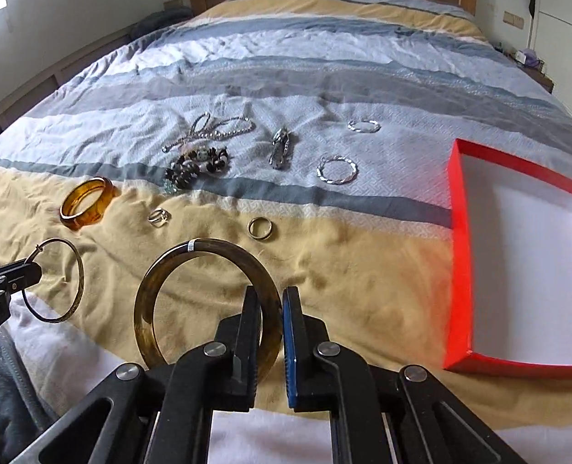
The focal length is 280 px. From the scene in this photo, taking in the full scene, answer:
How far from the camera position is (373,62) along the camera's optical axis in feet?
1.620

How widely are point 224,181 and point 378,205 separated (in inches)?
5.78

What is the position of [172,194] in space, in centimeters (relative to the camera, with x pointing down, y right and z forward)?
(-3.7, -11.2, 26.1)

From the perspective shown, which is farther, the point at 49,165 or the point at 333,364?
the point at 49,165

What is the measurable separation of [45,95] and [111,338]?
1.716 metres

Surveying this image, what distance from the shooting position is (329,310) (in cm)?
17.9

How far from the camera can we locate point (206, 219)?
0.775 feet

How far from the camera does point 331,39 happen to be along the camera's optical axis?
652 mm

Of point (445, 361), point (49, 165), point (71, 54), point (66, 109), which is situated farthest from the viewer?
point (71, 54)

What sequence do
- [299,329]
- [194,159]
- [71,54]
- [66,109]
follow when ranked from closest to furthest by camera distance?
[299,329], [194,159], [66,109], [71,54]

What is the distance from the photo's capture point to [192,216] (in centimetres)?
23.9

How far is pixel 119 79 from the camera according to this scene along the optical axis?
60.3 centimetres

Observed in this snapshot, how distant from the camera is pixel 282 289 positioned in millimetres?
191

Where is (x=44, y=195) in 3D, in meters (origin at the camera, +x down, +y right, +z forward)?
(-0.049, -0.339, 0.286)

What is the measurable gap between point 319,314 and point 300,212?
9.2cm

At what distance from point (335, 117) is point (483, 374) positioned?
1.050 feet

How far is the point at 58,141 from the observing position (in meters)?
0.392

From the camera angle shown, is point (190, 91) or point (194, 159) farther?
point (190, 91)

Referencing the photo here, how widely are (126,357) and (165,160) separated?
0.219 metres

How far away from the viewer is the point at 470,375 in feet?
0.438

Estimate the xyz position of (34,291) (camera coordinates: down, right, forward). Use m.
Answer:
(0.062, -0.242, 0.187)

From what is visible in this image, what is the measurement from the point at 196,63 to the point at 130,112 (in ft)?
0.857

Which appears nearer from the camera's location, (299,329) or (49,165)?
(299,329)
